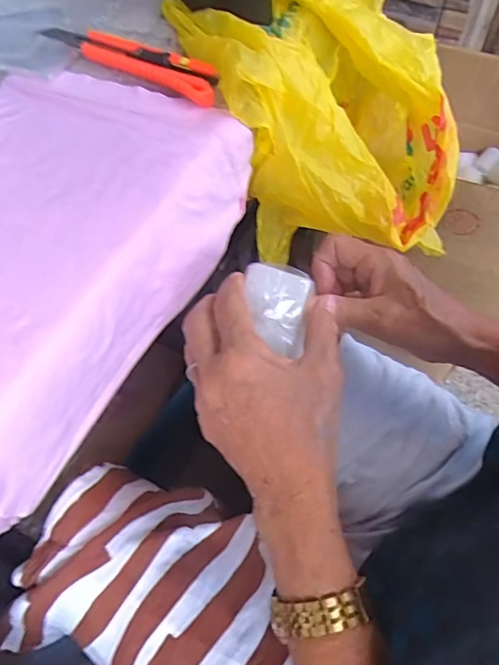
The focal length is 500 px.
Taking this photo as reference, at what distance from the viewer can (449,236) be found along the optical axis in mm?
655

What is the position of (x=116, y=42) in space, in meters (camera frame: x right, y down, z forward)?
(-0.113, -0.247, 0.417)

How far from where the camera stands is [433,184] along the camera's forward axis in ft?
1.518

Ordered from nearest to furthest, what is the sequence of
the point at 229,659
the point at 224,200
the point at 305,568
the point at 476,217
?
the point at 305,568 < the point at 229,659 < the point at 224,200 < the point at 476,217

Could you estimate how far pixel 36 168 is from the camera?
0.365m

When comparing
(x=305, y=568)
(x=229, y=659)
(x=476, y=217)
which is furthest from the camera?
(x=476, y=217)

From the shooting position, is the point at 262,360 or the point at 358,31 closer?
the point at 262,360

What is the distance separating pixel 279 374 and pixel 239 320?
0.039m

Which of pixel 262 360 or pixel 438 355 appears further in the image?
pixel 438 355

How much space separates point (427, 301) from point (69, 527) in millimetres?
280

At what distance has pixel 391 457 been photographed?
1.311 ft

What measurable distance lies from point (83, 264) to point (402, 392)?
26.1cm

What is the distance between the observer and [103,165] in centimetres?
36.4

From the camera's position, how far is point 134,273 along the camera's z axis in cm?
35.1

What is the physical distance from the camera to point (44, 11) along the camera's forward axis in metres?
0.450

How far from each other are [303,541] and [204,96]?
0.321 metres

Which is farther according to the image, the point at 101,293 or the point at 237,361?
the point at 101,293

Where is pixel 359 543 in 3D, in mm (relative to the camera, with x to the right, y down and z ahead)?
(89, 169, 416)

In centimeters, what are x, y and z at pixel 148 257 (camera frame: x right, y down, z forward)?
(-7.0, -5.3, 35.5)

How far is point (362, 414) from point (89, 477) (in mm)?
208

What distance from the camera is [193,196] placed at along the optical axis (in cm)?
37.5

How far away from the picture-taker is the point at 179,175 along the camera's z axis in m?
0.366
